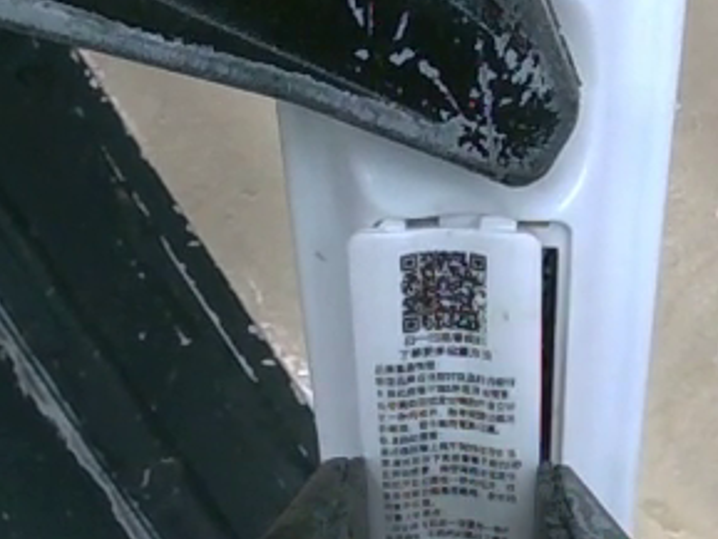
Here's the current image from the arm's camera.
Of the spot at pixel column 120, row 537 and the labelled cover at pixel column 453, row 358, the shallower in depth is the labelled cover at pixel column 453, row 358.
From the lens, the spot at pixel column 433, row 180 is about 138 millimetres away.
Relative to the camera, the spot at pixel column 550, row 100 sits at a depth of 119 millimetres.
